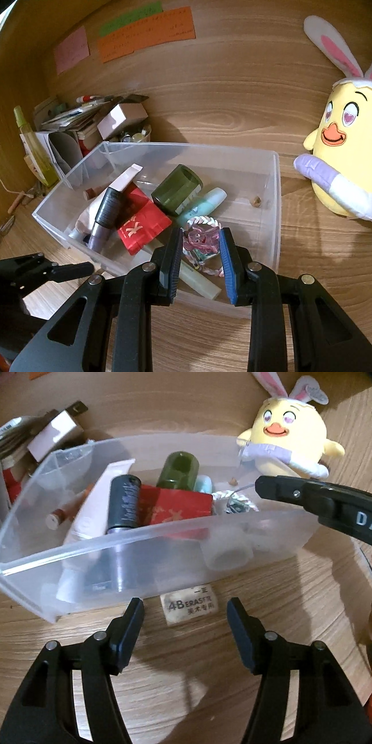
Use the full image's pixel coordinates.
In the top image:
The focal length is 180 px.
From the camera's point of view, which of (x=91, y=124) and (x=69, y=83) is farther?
(x=69, y=83)

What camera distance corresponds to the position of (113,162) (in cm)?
28.1

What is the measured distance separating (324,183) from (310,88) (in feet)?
0.556

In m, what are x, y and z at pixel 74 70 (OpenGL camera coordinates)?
(-0.280, 0.283, -0.298)

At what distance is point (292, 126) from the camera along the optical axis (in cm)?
24.6

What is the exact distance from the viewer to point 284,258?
0.154m

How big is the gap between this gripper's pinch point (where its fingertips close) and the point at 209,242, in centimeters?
4.6

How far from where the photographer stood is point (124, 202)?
198mm

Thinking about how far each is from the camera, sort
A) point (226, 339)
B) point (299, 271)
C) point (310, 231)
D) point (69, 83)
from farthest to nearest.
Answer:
point (69, 83)
point (310, 231)
point (299, 271)
point (226, 339)

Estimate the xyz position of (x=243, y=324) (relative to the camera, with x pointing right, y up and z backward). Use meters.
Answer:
(0.048, -0.123, -0.115)

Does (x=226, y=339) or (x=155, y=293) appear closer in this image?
(x=155, y=293)

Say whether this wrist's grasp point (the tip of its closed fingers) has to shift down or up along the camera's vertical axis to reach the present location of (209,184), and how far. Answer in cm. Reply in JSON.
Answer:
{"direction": "up", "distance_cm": 4.2}

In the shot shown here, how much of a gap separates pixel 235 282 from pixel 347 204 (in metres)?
0.136

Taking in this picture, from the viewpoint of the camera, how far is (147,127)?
12.37 inches

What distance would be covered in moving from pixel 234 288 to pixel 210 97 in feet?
0.927

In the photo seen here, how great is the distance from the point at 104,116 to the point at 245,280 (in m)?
0.316

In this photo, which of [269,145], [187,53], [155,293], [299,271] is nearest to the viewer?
[155,293]

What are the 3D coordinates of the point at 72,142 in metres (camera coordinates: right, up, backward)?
(-0.220, 0.084, -0.284)

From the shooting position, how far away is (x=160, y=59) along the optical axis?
0.814 feet

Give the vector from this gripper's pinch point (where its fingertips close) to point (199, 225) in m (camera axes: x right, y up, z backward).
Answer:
(0.003, -0.002, -0.053)

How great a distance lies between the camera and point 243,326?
4.46 inches

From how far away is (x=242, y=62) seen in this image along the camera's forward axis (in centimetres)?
21.0

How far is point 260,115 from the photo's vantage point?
25.7cm

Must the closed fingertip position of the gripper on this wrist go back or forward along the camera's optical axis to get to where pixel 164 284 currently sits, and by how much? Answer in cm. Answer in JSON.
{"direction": "back", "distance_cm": 5.8}

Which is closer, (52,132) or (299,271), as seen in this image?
(299,271)

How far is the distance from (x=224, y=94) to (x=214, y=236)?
0.222 meters

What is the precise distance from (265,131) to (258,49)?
142 millimetres
